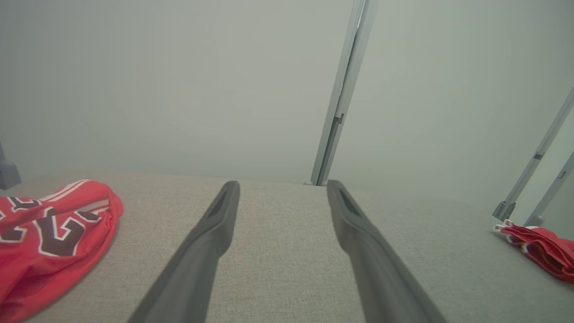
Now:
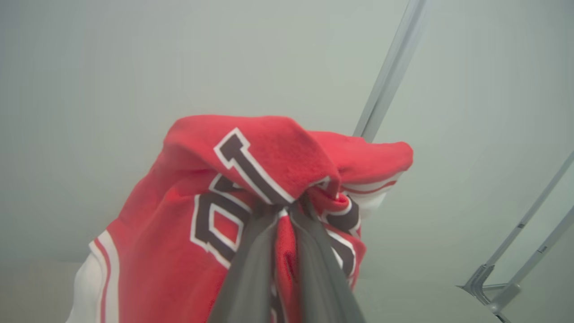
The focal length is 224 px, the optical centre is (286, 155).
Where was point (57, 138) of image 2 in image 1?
[96, 94]
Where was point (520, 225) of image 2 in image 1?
[536, 156]
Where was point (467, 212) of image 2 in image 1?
[472, 143]
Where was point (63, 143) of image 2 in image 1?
[101, 98]
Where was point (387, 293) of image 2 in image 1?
[378, 192]
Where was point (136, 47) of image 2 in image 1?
[147, 11]
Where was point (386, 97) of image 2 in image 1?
[365, 30]
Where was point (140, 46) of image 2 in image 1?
[150, 9]
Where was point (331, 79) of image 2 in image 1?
[309, 18]
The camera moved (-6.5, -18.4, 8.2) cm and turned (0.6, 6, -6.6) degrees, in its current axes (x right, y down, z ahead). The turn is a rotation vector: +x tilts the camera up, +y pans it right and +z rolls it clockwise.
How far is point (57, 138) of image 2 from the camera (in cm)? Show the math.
Same point in image 1: (96, 94)
Lens distortion: too large to triangulate
Estimated depth ~ 44.7 cm
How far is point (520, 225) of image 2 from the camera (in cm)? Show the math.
Same point in image 1: (536, 156)
Lens distortion: too large to triangulate
Estimated depth ~ 97.0 cm
